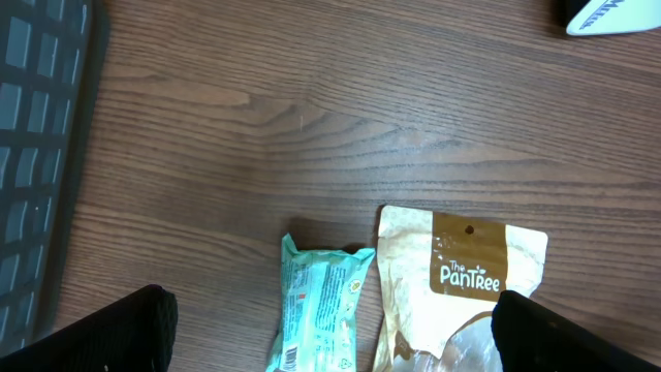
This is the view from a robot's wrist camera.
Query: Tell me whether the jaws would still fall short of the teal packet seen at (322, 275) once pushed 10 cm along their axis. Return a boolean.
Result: True
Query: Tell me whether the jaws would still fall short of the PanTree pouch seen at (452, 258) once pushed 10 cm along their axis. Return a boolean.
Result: True
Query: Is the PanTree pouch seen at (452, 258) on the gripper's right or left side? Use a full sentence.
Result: For alignment with the PanTree pouch seen at (452, 258), the direction of travel is right.
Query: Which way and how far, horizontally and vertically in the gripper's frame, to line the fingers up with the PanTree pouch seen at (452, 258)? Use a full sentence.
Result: In the tool frame, pointing the fingers straight at the PanTree pouch seen at (452, 258) calls for a shift of 10.0 cm right and 10.1 cm down.
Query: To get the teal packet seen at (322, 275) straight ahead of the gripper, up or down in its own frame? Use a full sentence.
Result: For pointing at the teal packet seen at (322, 275), the required vertical shift in the gripper frame is down.
